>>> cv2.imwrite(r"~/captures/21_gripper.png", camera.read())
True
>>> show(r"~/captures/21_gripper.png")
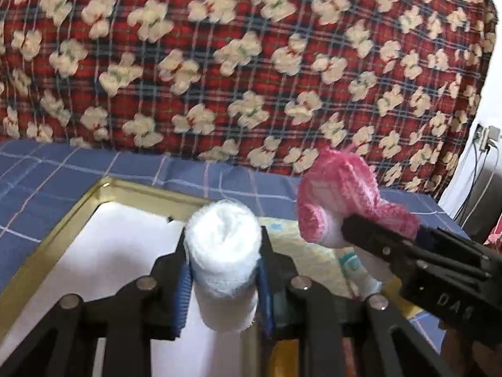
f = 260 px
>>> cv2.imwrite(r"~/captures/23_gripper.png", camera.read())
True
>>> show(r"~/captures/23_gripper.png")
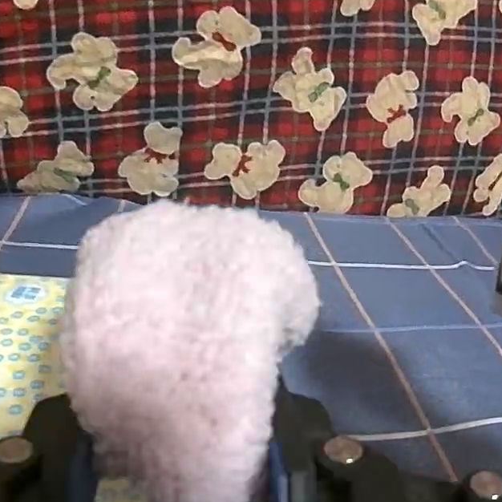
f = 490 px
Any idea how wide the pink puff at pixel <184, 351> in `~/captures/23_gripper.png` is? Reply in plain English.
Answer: The breadth of the pink puff at pixel <184, 351> in `~/captures/23_gripper.png` is about 0.045 m.
